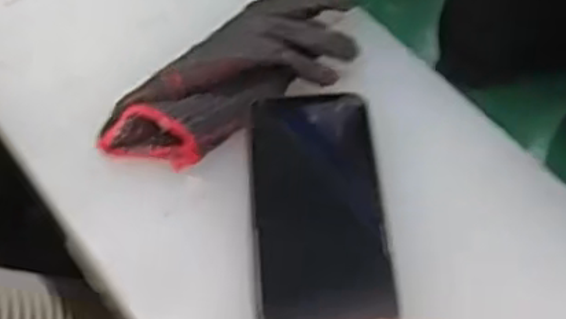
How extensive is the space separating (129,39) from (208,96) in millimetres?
96

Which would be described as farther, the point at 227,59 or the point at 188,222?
the point at 227,59

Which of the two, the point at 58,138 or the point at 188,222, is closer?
the point at 188,222

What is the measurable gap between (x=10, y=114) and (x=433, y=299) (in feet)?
0.951

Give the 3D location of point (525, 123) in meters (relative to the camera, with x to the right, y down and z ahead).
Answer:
(0.164, -0.024, 0.566)

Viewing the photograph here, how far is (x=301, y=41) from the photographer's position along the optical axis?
1.736 ft

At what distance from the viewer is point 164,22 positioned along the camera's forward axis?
0.566m

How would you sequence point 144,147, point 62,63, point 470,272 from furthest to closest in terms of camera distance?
point 62,63 > point 144,147 > point 470,272

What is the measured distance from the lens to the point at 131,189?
0.476 m

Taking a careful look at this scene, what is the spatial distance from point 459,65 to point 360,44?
0.086 metres

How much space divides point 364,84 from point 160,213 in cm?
15.4

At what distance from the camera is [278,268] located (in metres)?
0.455

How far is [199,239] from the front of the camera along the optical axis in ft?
1.475

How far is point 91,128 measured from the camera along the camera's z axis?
51.0 centimetres

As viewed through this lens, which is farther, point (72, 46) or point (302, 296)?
point (72, 46)

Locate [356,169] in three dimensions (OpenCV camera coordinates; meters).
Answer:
(0.043, 0.006, 0.482)

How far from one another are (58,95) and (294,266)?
0.198 meters

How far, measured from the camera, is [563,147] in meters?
0.548

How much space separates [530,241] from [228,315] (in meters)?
0.171

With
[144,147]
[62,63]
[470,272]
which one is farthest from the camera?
[62,63]

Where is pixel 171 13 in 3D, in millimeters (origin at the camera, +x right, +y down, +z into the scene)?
(-77, -100, 571)

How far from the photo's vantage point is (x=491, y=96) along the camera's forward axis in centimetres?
57.8

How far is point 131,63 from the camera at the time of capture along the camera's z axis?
0.547 meters
